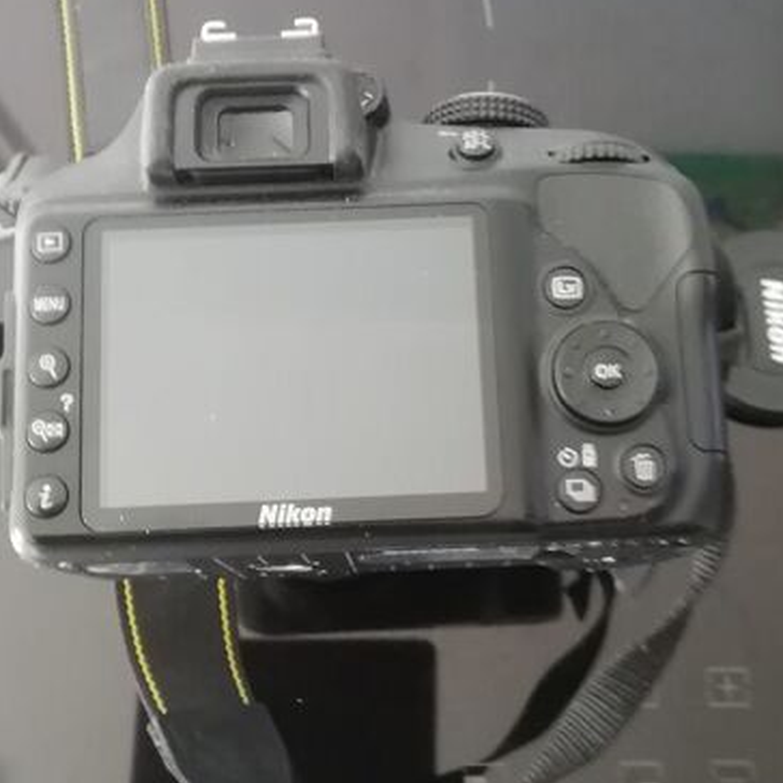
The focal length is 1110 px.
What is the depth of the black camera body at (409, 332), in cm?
23.7
